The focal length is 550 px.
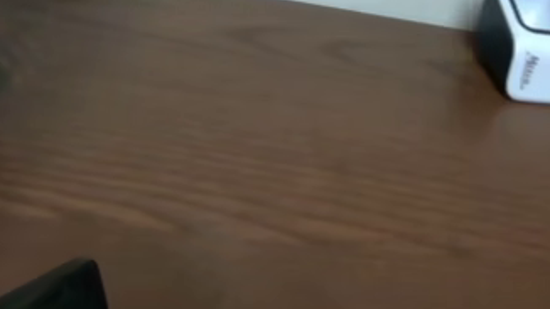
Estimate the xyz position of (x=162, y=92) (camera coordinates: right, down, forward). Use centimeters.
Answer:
(-8.2, -4.8, 42.7)

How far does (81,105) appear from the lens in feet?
1.322

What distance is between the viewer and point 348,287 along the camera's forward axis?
0.304 m

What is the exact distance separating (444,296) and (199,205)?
0.496 ft

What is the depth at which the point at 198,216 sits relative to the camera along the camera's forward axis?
33.3cm

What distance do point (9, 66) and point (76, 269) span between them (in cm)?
37.8

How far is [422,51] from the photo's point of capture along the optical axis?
53.8 centimetres

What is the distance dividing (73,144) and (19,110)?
2.06 inches

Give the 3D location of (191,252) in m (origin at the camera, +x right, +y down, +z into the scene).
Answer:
(-0.043, 0.052, 0.313)

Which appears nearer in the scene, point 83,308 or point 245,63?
point 83,308

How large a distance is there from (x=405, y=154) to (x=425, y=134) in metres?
0.036

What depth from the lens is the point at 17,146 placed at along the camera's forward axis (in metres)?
0.365

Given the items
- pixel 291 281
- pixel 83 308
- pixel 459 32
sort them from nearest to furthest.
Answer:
1. pixel 83 308
2. pixel 291 281
3. pixel 459 32

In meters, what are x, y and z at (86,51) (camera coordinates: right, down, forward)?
(-0.147, -0.083, 0.459)

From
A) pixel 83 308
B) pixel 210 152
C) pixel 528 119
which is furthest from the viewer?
pixel 528 119

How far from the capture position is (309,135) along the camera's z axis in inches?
16.02

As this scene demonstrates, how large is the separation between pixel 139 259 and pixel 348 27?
34.3 centimetres

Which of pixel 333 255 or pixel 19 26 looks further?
pixel 19 26

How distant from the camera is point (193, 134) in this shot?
39.3 centimetres

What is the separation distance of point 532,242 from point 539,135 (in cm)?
13.7

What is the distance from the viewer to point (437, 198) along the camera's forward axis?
0.368m

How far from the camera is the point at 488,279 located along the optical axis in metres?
0.317

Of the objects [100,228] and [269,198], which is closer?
[100,228]
